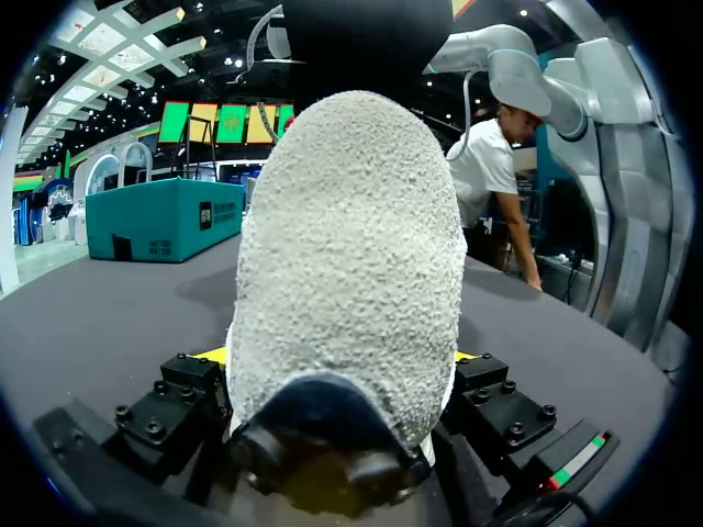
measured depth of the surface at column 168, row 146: 3631 millimeters
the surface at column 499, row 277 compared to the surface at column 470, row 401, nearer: the surface at column 470, row 401
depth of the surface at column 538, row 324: 191 millimeters
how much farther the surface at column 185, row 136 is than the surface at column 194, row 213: 1637 millimeters
